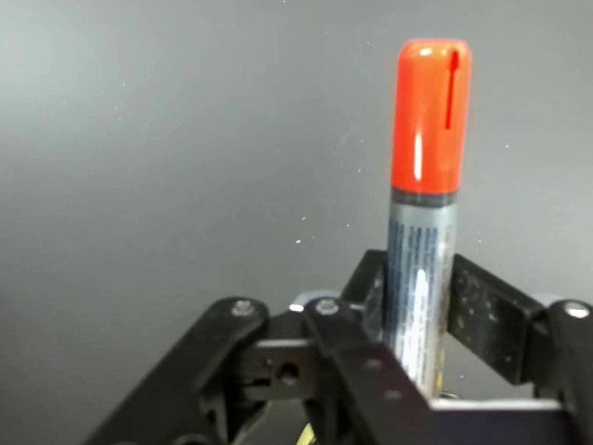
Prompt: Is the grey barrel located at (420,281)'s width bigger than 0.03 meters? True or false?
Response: False

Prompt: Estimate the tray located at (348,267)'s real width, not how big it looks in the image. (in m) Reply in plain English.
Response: I can't find the tray in this picture.

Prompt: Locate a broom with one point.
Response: The camera can't see the broom from here.

